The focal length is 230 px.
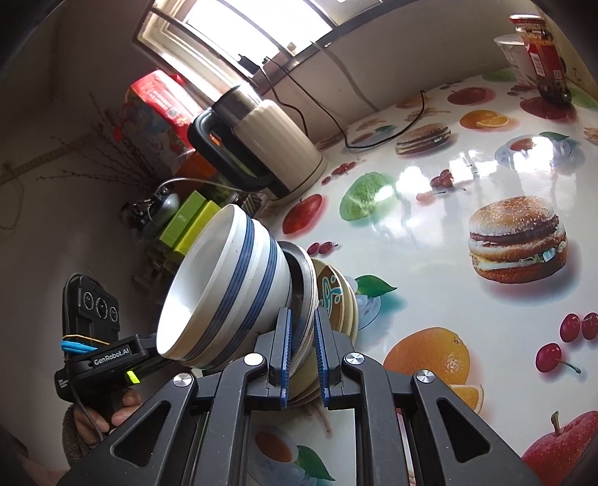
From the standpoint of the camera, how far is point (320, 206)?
1.129 feet

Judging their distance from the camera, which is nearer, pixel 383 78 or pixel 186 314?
pixel 186 314

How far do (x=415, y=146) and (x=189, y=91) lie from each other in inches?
26.21

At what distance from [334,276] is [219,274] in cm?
11.0

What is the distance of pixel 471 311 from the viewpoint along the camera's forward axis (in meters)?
0.122

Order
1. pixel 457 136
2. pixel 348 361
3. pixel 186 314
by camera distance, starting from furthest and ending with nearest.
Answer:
pixel 457 136 → pixel 186 314 → pixel 348 361

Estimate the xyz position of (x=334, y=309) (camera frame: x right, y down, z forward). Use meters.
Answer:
(0.027, 0.042, 0.170)

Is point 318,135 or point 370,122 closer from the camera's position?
point 370,122

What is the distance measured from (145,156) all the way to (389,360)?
977 mm

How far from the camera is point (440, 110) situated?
0.911 ft

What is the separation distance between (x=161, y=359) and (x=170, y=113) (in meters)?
0.602

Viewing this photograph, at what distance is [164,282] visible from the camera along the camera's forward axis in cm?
81.2

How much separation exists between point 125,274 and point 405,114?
3.833 feet

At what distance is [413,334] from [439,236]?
0.089 metres

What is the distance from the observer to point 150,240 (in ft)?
1.726

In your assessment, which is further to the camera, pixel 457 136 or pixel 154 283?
pixel 154 283

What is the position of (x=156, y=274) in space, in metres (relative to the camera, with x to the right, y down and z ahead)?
(-0.650, 0.092, 0.905)

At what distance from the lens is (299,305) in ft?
0.428

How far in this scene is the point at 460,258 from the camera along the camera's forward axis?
0.490 feet

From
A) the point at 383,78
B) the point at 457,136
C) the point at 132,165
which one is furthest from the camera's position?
the point at 132,165

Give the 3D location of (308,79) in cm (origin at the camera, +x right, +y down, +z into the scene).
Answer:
(2.4, -42.6, 44.3)

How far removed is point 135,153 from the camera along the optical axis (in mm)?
683

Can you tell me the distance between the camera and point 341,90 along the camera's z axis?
17.42 inches
